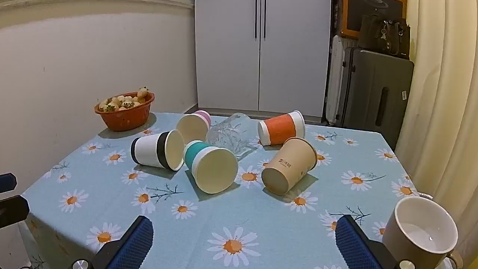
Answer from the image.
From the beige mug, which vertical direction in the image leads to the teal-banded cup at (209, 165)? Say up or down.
Up
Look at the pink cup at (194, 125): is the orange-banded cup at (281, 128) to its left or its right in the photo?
Right
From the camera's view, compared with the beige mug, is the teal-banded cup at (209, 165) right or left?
Left
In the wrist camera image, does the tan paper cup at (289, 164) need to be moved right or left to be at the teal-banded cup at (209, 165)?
Left
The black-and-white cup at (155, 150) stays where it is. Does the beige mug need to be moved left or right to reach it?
Left
